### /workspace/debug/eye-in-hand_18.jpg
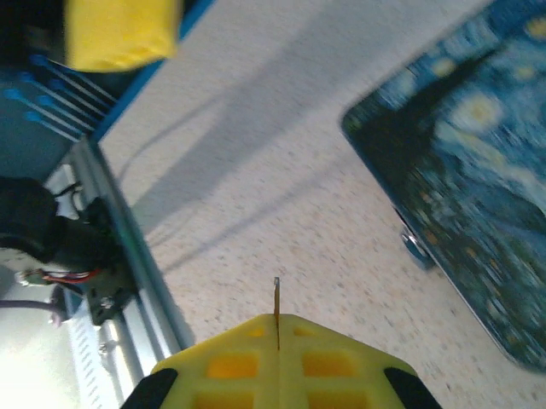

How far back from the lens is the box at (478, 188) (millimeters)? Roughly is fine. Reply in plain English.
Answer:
From the look of it, the box at (478, 188) is 160 millimeters from the camera.
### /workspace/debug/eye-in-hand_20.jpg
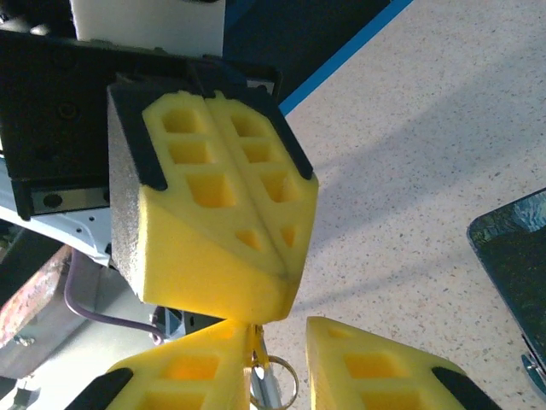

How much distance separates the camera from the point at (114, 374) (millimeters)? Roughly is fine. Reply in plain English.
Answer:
The distance between the lens and the point at (114, 374) is 62 millimeters.
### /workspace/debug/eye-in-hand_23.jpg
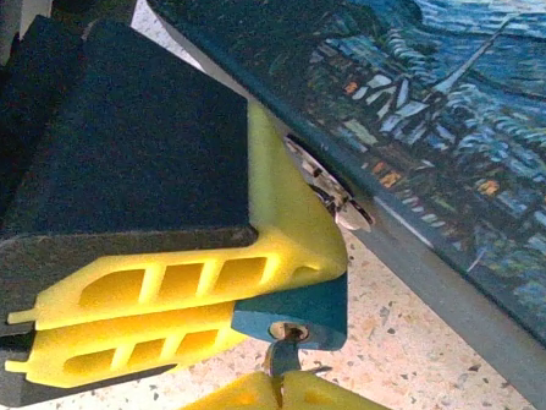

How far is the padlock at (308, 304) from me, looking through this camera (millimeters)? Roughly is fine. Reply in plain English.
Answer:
The range from the camera to the padlock at (308, 304) is 97 millimeters.
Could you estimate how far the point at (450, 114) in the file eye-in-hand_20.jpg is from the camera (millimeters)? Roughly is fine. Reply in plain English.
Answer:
The scene depth at the point at (450, 114) in the file eye-in-hand_20.jpg is 394 millimeters.
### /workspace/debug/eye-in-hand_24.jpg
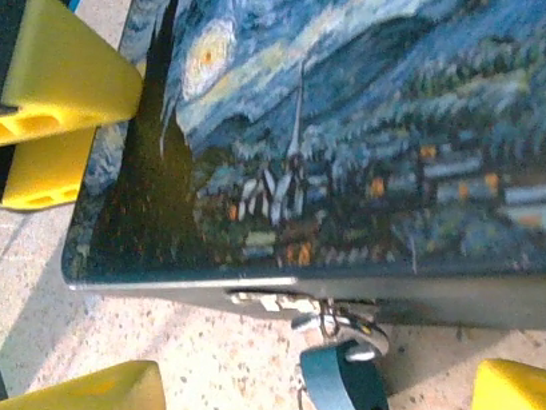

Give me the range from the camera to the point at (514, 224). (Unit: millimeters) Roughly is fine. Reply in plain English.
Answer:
From the viewpoint of this photo, the point at (514, 224) is 64 millimeters away.
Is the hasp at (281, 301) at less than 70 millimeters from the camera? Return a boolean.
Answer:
false
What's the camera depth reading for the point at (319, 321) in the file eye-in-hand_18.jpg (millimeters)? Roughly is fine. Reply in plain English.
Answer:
The scene depth at the point at (319, 321) in the file eye-in-hand_18.jpg is 254 millimeters.
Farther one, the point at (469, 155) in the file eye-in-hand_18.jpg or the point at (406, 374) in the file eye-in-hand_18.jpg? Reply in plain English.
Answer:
Given the point at (469, 155) in the file eye-in-hand_18.jpg and the point at (406, 374) in the file eye-in-hand_18.jpg, the farther one from the lens is the point at (469, 155) in the file eye-in-hand_18.jpg.
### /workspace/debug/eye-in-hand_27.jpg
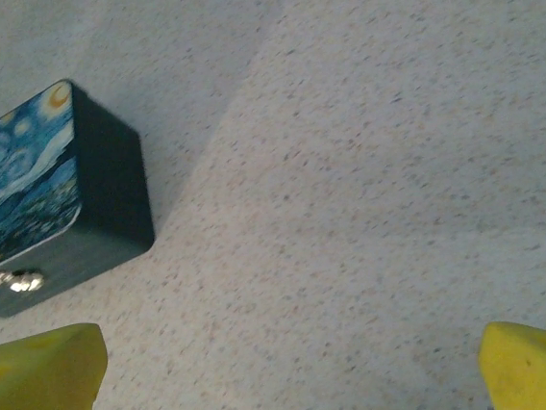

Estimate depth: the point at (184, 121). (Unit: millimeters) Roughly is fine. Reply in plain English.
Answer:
The depth of the point at (184, 121) is 329 millimeters.
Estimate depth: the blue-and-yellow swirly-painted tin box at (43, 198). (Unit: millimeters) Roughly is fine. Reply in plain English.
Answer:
In camera coordinates, the blue-and-yellow swirly-painted tin box at (43, 198) has a depth of 248 millimeters.
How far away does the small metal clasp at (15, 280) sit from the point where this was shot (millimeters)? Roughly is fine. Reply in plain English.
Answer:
The distance between the camera and the small metal clasp at (15, 280) comes out to 268 millimeters.
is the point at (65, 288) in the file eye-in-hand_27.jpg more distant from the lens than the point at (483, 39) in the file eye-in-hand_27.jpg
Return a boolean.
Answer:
true
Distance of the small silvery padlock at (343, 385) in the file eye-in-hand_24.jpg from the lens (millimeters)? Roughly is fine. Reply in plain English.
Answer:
From where the picture was taken, the small silvery padlock at (343, 385) in the file eye-in-hand_24.jpg is about 135 millimeters away.
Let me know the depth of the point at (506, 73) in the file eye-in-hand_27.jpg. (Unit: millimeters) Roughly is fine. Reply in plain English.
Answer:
The point at (506, 73) in the file eye-in-hand_27.jpg has a depth from the camera of 234 millimeters.
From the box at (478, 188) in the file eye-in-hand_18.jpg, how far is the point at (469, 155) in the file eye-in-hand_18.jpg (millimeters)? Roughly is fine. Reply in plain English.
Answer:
A string stretched from the box at (478, 188) in the file eye-in-hand_18.jpg to the point at (469, 155) in the file eye-in-hand_18.jpg would measure 19 millimeters.
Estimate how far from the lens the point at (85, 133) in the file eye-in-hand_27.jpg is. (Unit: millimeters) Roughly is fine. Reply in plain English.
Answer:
The picture puts the point at (85, 133) in the file eye-in-hand_27.jpg at a depth of 270 millimeters.
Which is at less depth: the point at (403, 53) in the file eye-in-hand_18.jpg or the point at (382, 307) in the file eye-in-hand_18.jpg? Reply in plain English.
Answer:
Of the point at (403, 53) in the file eye-in-hand_18.jpg and the point at (382, 307) in the file eye-in-hand_18.jpg, the shallower in depth is the point at (382, 307) in the file eye-in-hand_18.jpg.
